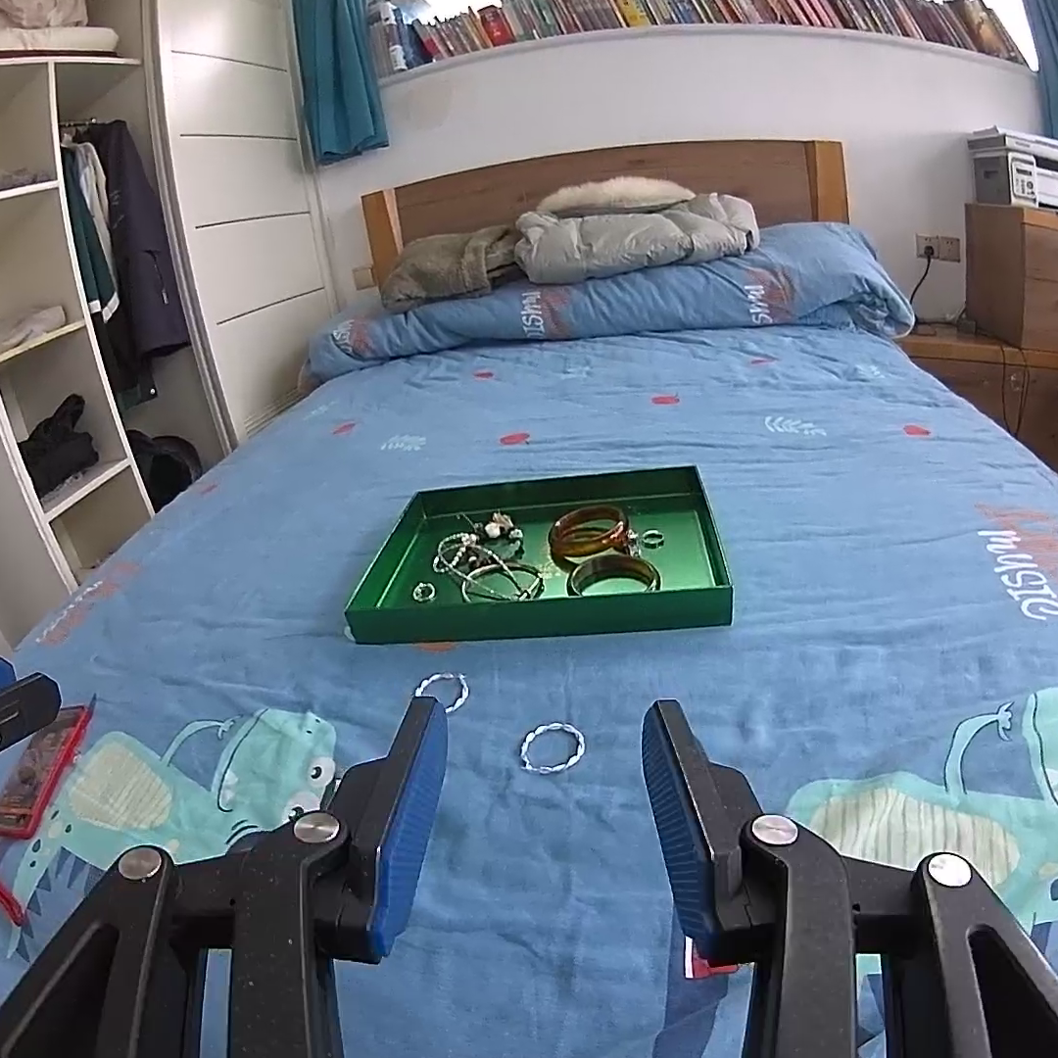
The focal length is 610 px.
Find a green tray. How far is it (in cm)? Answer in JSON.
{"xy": [664, 501], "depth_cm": 60.1}
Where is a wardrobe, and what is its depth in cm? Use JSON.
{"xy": [196, 133], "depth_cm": 118.7}
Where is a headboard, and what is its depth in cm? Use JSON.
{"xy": [789, 182], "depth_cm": 146.4}
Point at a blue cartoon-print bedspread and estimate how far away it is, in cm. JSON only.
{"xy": [947, 659], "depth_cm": 35.2}
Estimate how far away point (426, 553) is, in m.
0.587
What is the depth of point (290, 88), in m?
1.540
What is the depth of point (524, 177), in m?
1.624
